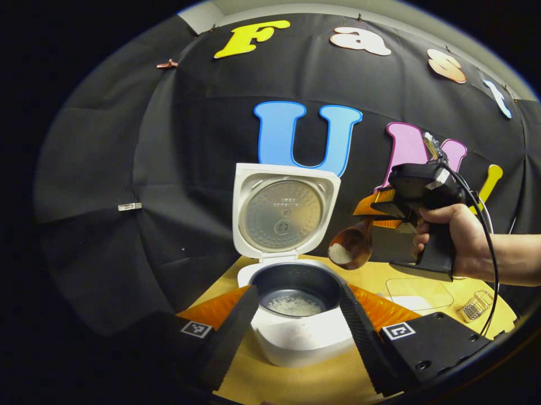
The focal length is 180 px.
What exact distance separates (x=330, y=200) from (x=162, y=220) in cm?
64.9

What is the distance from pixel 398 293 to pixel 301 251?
36.6cm

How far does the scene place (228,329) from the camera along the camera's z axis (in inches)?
2.99

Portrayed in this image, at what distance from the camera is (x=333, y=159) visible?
52.5 cm

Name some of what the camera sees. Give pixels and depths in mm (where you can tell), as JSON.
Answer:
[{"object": "pot", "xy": [295, 305], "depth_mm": 389}, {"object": "table", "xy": [301, 388]}]

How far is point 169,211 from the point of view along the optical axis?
66.9cm

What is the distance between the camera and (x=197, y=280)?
2.485 feet

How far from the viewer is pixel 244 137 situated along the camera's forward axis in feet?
1.85

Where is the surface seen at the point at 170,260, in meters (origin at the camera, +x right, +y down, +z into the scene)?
(-0.456, 0.279, 0.679)

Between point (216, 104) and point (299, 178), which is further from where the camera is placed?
point (216, 104)

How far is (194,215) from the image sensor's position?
2.359 feet

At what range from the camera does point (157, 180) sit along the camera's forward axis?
0.62 metres

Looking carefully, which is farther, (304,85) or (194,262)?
(194,262)

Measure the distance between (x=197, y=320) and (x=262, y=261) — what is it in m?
0.37

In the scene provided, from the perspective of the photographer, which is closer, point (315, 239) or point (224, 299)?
point (224, 299)

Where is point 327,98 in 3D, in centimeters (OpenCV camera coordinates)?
(16.1, -37.4, 45.6)

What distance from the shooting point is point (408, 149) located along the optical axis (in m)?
0.43

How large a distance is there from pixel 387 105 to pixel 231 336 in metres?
0.68
